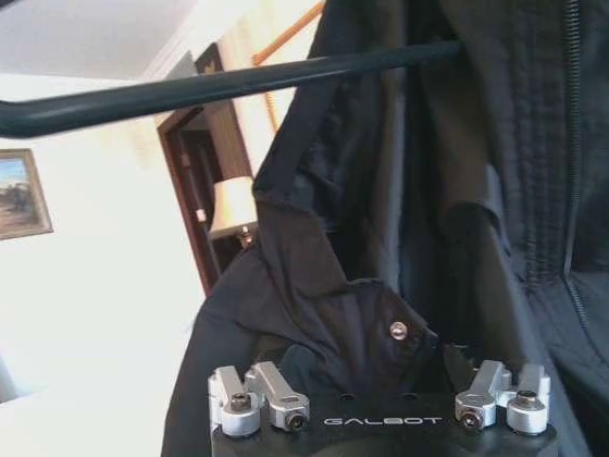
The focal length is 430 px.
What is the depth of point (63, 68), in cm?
311.8
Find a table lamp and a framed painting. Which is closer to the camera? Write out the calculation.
Table lamp: pixel (234, 204), depth ≈ 254.7 cm
Framed painting: pixel (22, 211), depth ≈ 298.8 cm
Compare the depths: 254.7 < 298.8
Closer to the camera: table lamp
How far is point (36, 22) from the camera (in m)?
2.546
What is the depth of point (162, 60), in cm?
331.3
